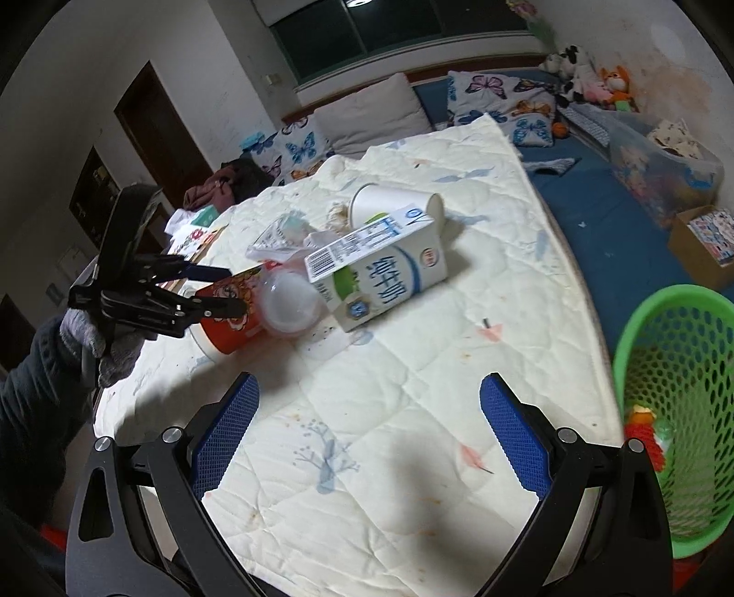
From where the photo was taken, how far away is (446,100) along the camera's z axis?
1.23 m

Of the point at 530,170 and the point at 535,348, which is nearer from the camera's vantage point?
the point at 535,348

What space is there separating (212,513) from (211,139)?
248.2 centimetres

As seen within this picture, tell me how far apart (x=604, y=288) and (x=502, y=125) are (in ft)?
3.34

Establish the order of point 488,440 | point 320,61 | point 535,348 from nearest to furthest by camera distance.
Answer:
point 488,440 → point 535,348 → point 320,61

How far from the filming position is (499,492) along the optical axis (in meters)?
0.12

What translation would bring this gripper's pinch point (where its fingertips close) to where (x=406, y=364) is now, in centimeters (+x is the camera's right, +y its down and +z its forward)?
(2.7, 1.4, 7.8)

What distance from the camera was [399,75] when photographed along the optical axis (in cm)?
118.0

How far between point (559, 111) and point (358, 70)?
1584 millimetres

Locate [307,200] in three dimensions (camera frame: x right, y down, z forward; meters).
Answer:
(-0.120, -0.185, 0.514)

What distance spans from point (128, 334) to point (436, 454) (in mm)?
274

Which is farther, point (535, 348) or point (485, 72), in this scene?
point (485, 72)

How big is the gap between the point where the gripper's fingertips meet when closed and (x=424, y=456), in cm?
7.6

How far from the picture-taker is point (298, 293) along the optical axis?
0.25m

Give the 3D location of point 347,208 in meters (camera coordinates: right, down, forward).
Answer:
(-0.025, -0.101, 0.315)

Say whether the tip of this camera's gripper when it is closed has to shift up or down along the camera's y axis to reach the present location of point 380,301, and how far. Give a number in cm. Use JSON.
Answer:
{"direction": "up", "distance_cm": 3.2}

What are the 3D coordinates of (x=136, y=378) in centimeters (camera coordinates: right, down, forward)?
(-39.8, 14.0, 34.5)

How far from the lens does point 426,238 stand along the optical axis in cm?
21.5

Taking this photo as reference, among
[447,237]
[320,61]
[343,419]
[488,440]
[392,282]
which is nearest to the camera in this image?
[488,440]

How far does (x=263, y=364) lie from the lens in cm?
26.2

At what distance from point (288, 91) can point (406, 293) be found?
2.46 m

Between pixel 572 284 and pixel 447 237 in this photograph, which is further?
pixel 447 237

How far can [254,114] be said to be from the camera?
5.314ft

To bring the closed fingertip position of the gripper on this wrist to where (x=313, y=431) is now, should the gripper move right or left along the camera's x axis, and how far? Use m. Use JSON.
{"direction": "left", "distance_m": 0.043}

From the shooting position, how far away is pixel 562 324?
0.17m

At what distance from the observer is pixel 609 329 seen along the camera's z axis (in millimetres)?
415

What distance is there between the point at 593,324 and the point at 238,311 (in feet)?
0.96
